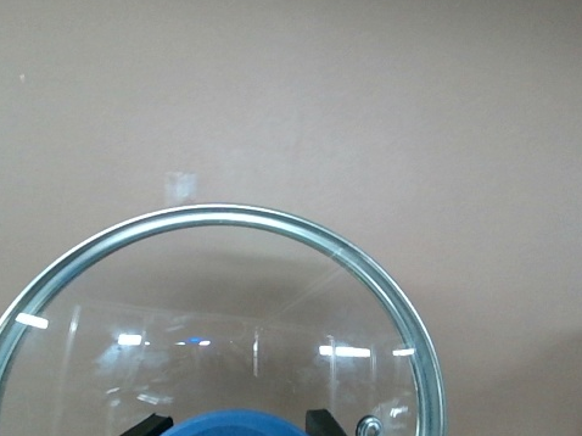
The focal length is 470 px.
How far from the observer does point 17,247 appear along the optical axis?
379 millimetres

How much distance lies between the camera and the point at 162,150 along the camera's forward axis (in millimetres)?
382

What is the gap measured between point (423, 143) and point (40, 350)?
1.089 feet

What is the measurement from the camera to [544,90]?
39.2 cm

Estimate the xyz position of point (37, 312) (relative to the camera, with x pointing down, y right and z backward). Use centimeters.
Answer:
(3.6, -9.8, -17.4)

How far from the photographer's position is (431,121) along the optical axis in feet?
1.276

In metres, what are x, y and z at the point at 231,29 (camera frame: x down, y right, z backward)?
(-0.150, -0.048, -0.383)

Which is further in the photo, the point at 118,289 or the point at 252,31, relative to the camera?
the point at 252,31

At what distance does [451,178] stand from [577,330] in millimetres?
166

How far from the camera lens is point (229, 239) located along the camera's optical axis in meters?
0.359

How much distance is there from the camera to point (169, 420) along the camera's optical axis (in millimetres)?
148

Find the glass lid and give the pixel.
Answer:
(203, 302)

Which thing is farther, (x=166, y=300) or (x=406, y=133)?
(x=406, y=133)

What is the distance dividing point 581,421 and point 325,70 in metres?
0.361

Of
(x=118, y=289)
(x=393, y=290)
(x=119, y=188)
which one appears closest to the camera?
(x=393, y=290)

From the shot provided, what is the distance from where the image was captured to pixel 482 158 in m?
0.391

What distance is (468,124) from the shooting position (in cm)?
39.0

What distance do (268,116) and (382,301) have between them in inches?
9.25
